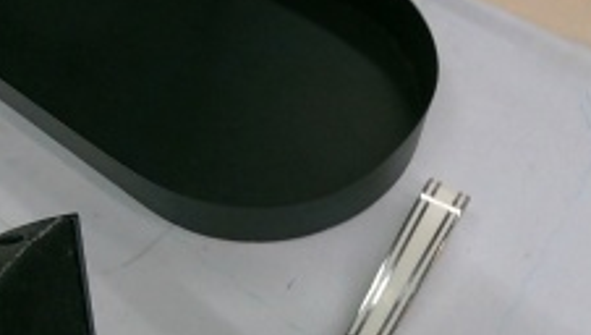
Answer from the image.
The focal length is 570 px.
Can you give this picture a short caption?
Dark rounded tray and shiny strip on a pale surface
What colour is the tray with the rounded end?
The tray is black.
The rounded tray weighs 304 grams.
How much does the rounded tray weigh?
304 grams
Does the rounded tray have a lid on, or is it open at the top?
The tray is open at the top.
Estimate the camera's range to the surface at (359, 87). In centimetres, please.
around 27.3 cm
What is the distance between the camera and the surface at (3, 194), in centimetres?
around 23.9 cm
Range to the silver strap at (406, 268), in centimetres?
around 21.5 cm
